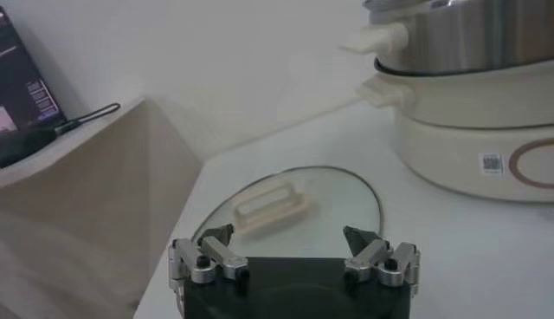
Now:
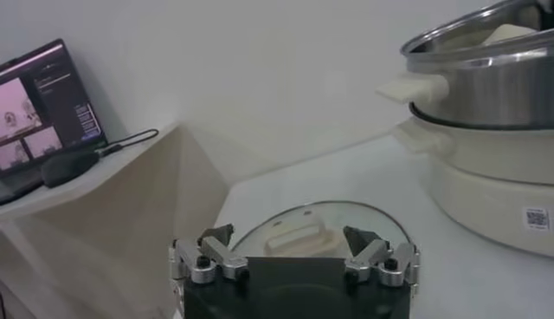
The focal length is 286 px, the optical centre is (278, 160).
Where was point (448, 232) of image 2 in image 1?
[414, 187]
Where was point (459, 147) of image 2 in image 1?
[420, 98]
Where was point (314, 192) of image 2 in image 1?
[286, 160]
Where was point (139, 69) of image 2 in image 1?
[95, 40]
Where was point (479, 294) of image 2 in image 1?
[440, 240]
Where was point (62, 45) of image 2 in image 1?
[4, 15]
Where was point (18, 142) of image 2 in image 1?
out of view
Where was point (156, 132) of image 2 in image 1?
[117, 106]
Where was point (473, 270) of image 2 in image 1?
[436, 220]
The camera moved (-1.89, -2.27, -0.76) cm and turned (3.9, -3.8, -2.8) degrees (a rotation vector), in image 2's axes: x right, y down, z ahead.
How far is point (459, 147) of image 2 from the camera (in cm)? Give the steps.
Match in image 1: (420, 98)
Lens distortion: small
Corrected for the turn = (420, 98) rotated by (-3.9, 3.8, 2.8) degrees = (445, 124)
Shift in y = 124 - 147 = -23 px
Pixels from centre = 124 - 160 = -36 px
Depth = (focal length × move down - pixels from centre × move ahead) / shift = (286 × (-2.27) - (-36) × (-0.76)) / (-23) = (-649.22 - 27.36) / (-23) = -676.58 / (-23) = 29.4 cm
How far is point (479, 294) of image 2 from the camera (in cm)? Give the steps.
Match in image 1: (440, 240)
Lens distortion: small
Corrected for the turn = (440, 240) rotated by (-3.9, 3.8, 2.8) degrees = (465, 274)
Shift in y = 274 - 294 = -20 px
Pixels from centre = 274 - 160 = 114 px
Depth = (focal length × move down - pixels from centre × move ahead) / shift = (286 × (-2.27) - 114 × (-0.76)) / (-20) = (-649.22 - (-86.64)) / (-20) = -562.58 / (-20) = 28.1 cm
